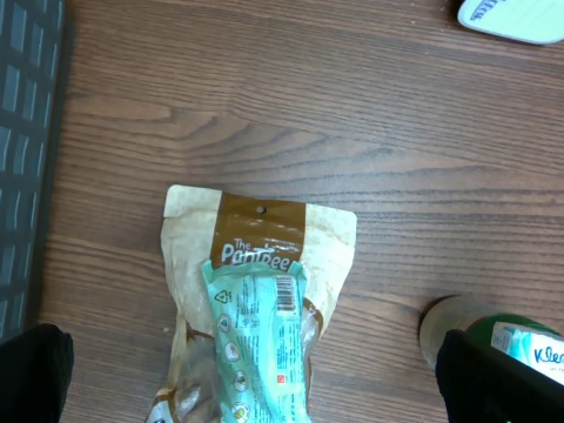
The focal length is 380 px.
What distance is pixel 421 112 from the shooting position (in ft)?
1.06

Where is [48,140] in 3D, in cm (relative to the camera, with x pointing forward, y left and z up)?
(27.1, 17.5, 5.3)

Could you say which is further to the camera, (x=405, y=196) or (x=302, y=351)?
(x=405, y=196)

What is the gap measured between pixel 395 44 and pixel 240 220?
0.640ft

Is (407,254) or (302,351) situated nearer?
(302,351)

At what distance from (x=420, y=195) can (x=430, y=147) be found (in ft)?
0.13

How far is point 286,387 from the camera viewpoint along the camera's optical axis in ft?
0.86

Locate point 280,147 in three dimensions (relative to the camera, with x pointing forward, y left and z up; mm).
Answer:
(316, 2, 53)

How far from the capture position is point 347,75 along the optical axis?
0.32 metres

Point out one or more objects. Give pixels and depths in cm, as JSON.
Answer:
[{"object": "bag", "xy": [261, 235], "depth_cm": 29.1}, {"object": "teal packet", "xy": [255, 329], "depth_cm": 26.2}]

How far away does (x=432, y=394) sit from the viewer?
12.69 inches

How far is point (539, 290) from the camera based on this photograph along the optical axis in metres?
0.33

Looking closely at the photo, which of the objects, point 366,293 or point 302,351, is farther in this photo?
point 366,293

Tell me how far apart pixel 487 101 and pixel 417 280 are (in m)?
0.16

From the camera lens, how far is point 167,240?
0.952 ft

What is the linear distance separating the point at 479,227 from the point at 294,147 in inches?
6.54

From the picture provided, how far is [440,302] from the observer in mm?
322

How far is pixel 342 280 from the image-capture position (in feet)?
1.02
